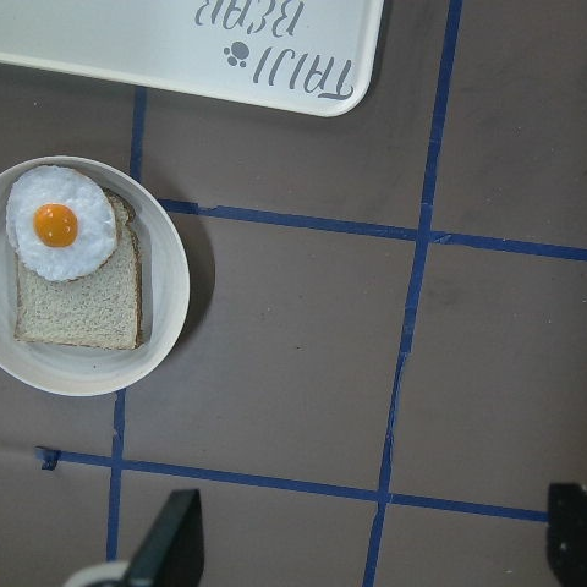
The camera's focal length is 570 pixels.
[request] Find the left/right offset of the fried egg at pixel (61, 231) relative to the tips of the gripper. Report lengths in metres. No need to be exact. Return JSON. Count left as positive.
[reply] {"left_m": 0.23}
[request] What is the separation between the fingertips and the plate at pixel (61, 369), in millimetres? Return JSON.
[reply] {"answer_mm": 422}
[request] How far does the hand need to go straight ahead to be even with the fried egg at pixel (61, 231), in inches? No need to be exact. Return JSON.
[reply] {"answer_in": 12}
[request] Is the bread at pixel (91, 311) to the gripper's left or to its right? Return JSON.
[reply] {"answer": "left"}
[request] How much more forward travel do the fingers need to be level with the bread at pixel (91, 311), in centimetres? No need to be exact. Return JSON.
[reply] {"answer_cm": 32}
